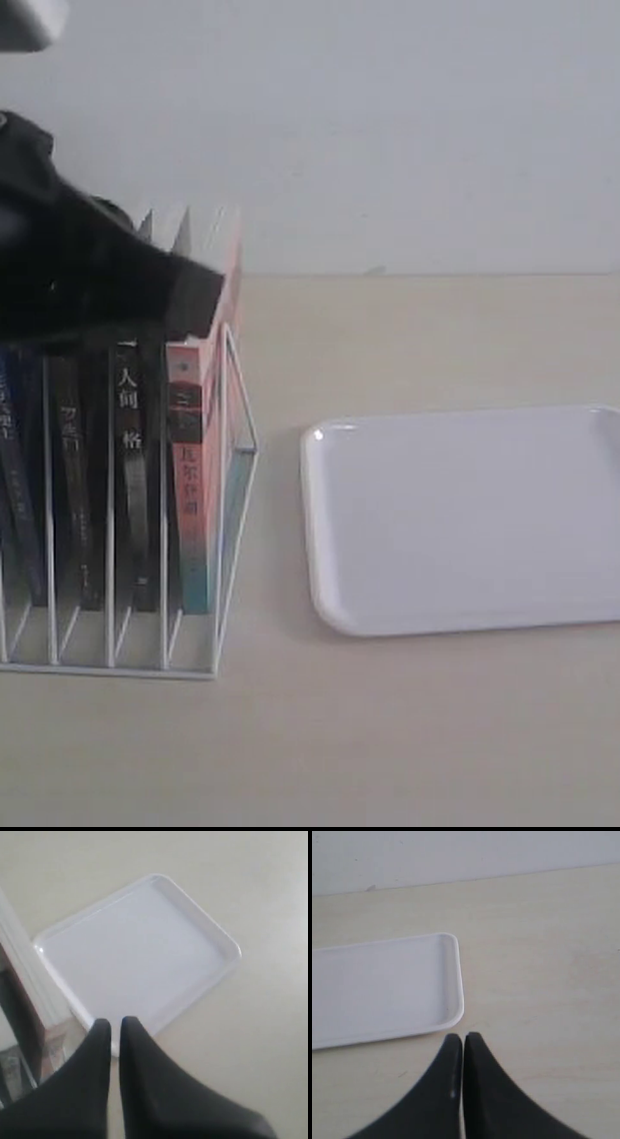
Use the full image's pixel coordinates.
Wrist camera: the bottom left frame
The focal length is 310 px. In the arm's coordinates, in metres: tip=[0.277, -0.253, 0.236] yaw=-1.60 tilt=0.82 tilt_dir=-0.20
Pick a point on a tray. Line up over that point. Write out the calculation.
Tray: at (136, 953)
Spot straight below the gripper: (75, 1100)
Error right in the image ~ 0.074 m
Error up in the image ~ 0.190 m
Image right, in the arm's axes = (cos(yaw), sin(yaw)) = (cos(-1.60), sin(-1.60)) = (-0.029, -1.000)
Image up, in the arm's axes = (-sin(yaw), cos(yaw)) = (1.000, -0.029)
Move = error right * image right + error up * image up = 0.074 * (-0.029, -1.000) + 0.190 * (1.000, -0.029) = (0.188, -0.080) m
New position = tip + move = (0.277, -0.253) + (0.188, -0.080) = (0.465, -0.333) m
Distance to move = sqrt(0.188**2 + (-0.080)**2) = 0.204 m
Lined up before the move (within 0.02 m)? 0.204 >= 0.02, so no
